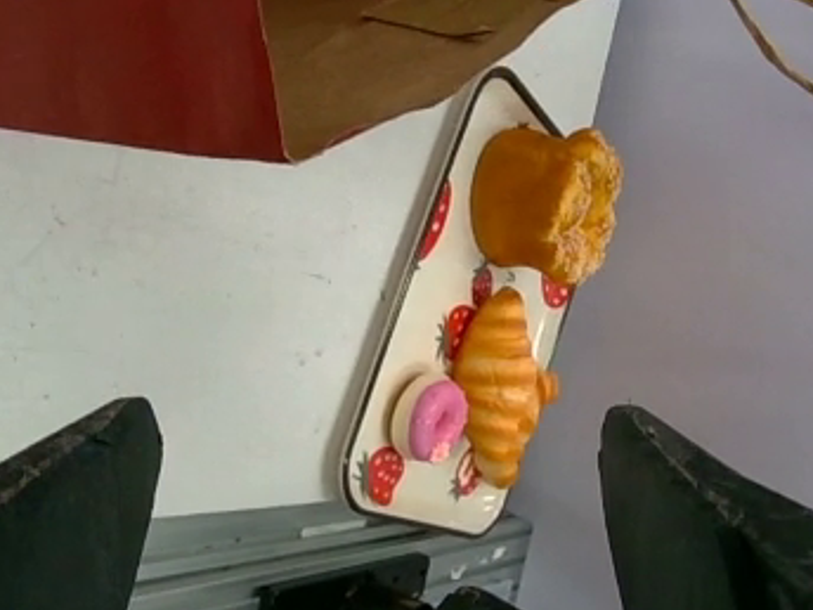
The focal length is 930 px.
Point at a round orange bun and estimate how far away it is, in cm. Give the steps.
Position in the image: (544, 195)
Edges: (530, 268), (555, 136)
Size in the image = √((555 - 530)² + (268 - 136)²) = 134 px
True size ≈ 10.4 cm
Depth = focal length · true size / size in the image = 930 · 10.4 / 134 = 72.2 cm
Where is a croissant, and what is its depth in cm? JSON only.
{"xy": [499, 384], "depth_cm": 74.0}
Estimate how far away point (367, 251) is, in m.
0.645
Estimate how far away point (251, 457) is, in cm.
59.3
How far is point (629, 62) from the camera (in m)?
0.919
